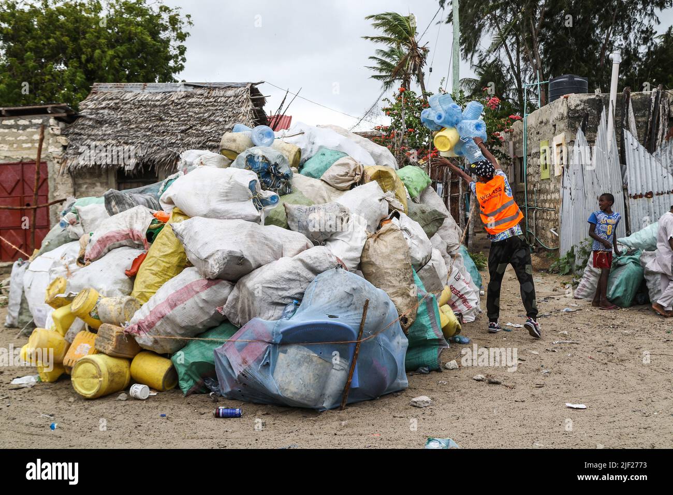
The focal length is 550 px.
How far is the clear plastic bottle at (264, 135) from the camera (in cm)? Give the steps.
Opposite edges: (250, 135), (274, 135)
Actual size ~ 23.1 cm
Apparent size = 274 - 250 = 24 px
Depth = focal length * actual size / apparent size = 550 * 23.1 / 24 = 529.4 cm
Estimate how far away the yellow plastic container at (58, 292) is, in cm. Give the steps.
Opposite edges: (59, 276), (58, 308)
Actual size ~ 22.2 cm
Apparent size = sqrt((59 - 58)**2 + (308 - 276)**2) = 32 px
Depth = focal length * actual size / apparent size = 550 * 22.2 / 32 = 381.6 cm
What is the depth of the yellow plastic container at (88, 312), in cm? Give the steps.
Opposite edges: (91, 288), (91, 328)
Actual size ~ 25.7 cm
Apparent size = 328 - 288 = 40 px
Depth = focal length * actual size / apparent size = 550 * 25.7 / 40 = 353.4 cm
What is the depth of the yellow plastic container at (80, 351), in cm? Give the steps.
Opposite edges: (62, 362), (96, 335)
Actual size ~ 27.5 cm
Apparent size = sqrt((96 - 62)**2 + (362 - 335)**2) = 43 px
Depth = focal length * actual size / apparent size = 550 * 27.5 / 43 = 351.7 cm
